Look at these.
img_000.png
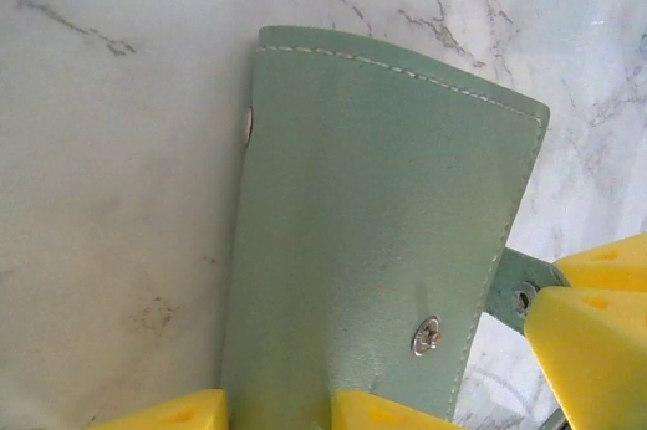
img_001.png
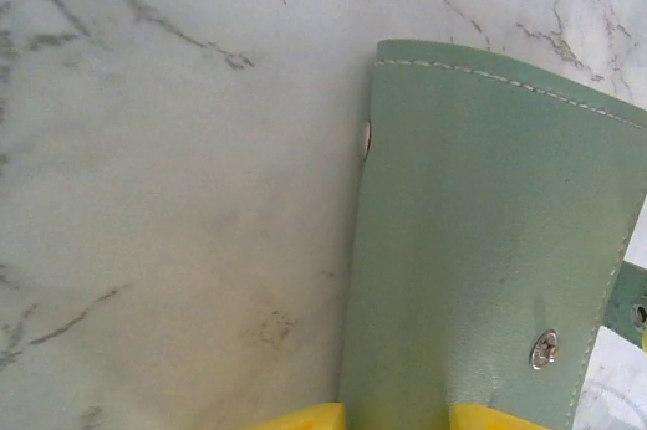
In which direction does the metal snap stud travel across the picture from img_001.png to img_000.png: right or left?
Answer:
left
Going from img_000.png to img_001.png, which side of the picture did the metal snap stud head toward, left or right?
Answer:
right
